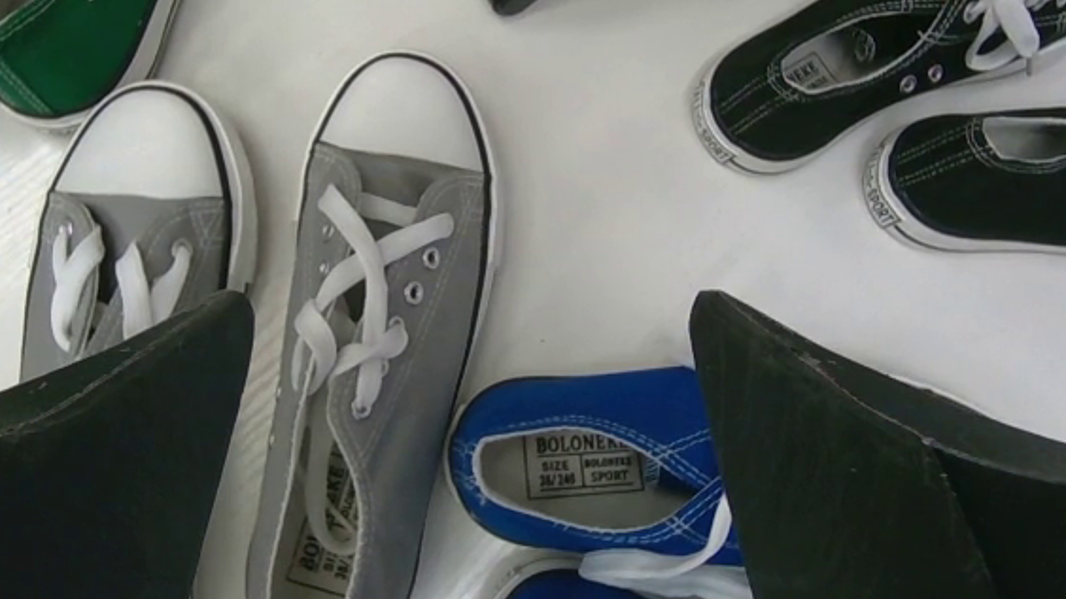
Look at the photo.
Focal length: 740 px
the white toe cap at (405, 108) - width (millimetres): 58
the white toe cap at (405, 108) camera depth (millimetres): 314
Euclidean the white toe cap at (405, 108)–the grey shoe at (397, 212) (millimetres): 48
